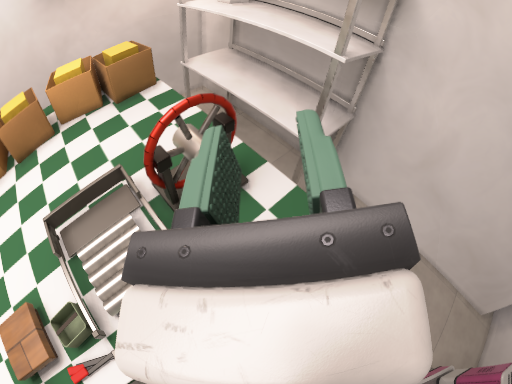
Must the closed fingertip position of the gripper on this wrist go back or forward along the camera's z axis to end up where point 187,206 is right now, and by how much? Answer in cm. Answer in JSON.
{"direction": "back", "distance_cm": 4.0}

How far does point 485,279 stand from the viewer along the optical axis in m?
1.01

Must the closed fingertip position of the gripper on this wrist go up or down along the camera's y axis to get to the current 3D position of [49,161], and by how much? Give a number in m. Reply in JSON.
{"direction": "up", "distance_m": 0.090}

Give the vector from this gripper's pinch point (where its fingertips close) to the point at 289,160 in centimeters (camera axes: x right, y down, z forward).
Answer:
(25.1, -21.5, 165.4)

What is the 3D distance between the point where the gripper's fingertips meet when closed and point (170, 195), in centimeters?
47.8

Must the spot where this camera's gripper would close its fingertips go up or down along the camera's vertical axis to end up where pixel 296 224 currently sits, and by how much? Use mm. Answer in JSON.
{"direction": "down", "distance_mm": 36}

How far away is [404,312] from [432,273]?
1894 millimetres

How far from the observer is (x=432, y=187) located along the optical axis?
112.6cm

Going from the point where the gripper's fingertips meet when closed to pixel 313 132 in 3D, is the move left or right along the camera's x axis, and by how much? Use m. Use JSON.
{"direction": "right", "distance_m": 0.019}

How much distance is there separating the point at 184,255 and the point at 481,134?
52.92 inches

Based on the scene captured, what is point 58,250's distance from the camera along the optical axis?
437 mm

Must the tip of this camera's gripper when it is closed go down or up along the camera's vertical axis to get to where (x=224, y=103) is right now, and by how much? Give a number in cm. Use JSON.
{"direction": "up", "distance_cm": 16.9}

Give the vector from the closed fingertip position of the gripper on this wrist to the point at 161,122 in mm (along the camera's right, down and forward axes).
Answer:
(-191, -110, 296)

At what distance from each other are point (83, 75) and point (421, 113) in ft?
5.17

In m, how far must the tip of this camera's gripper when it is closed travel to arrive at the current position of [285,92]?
1.33

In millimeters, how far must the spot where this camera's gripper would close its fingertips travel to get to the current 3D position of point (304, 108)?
1228

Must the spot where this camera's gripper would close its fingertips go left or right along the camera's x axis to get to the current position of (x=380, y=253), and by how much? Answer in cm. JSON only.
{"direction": "right", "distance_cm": 2.8}

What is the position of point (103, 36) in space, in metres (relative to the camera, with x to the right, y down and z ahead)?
(-1.112, -1.134, 1.201)

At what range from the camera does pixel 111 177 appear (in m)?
0.57

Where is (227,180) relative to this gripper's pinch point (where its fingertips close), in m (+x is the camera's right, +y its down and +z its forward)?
(-0.019, 0.021, -0.014)
